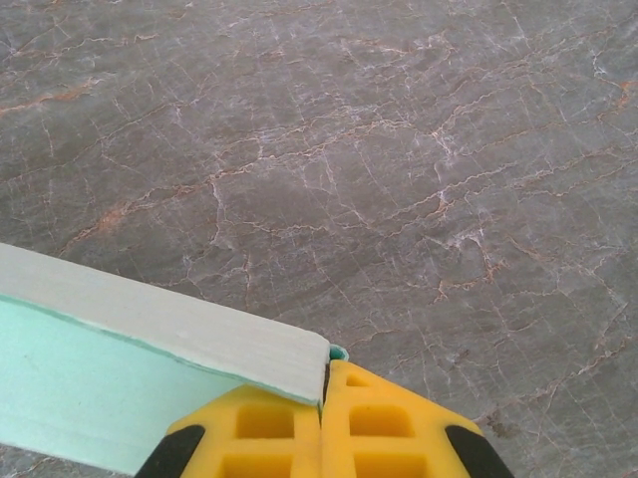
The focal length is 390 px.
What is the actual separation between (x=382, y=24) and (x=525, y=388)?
26.3 centimetres

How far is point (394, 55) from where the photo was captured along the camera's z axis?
0.281 metres

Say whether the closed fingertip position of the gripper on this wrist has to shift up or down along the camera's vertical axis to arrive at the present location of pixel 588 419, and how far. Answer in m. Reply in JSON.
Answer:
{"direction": "down", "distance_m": 0.059}

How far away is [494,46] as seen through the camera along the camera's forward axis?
0.948ft

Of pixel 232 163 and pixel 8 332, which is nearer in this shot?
pixel 8 332

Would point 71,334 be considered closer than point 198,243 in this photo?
Yes

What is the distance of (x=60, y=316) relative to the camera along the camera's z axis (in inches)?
3.16

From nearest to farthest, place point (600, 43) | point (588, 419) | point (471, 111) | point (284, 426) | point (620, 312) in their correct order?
point (284, 426) < point (588, 419) < point (620, 312) < point (471, 111) < point (600, 43)

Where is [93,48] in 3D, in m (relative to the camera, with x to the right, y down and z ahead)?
(-0.161, -0.131, 0.270)

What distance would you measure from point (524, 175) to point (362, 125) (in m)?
0.109

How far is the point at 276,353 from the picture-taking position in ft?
0.271

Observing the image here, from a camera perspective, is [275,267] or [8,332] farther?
[275,267]

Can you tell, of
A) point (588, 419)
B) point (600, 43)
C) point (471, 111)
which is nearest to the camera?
point (588, 419)

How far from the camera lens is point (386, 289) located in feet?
0.712

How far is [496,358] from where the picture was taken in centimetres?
20.6

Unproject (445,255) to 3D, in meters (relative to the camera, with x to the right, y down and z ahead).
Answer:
(0.071, 0.011, 0.226)

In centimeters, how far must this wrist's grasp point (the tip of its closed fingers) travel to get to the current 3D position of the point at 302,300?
12.0

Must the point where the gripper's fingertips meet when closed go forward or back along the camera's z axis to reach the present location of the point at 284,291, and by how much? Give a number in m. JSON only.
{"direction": "forward", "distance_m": 0.121}

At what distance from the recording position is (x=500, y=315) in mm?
215

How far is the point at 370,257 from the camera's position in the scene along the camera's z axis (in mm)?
224

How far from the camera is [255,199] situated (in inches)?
9.19

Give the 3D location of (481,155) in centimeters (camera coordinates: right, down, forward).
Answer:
(10.3, -5.2, 25.3)

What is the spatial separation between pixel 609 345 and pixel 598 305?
0.022 meters

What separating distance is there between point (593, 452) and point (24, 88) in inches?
15.54

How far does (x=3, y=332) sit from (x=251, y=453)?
69 millimetres

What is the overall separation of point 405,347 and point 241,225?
114 mm

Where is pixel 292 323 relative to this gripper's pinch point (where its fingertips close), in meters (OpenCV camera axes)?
(-0.017, 0.011, 0.115)
